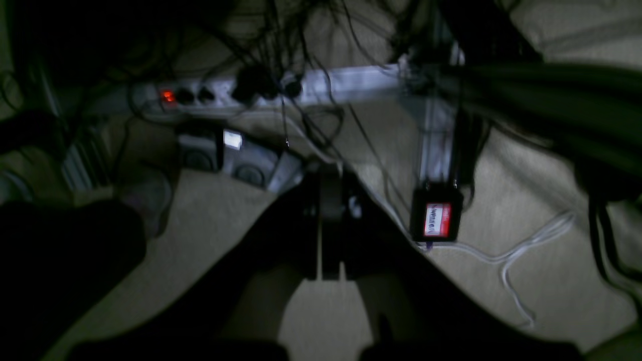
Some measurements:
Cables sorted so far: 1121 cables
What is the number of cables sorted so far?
1121 cables

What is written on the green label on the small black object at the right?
The label is red and white; its text isn't readable.

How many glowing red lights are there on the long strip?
There is one glowing red light.

Estimate depth: the grey power strip at (x=228, y=92). (Unit: centimeters) Just the number.
49

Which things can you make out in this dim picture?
Power strip, cables, dark fabric, a black object with a label, floor

So which is further, point (x=412, y=210) or point (x=190, y=52)?
point (x=412, y=210)

Camera-to-carpeted floor at (x=210, y=235) range? (Unit: centimeters) Just the number.
76

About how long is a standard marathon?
About 42.2 kilometres

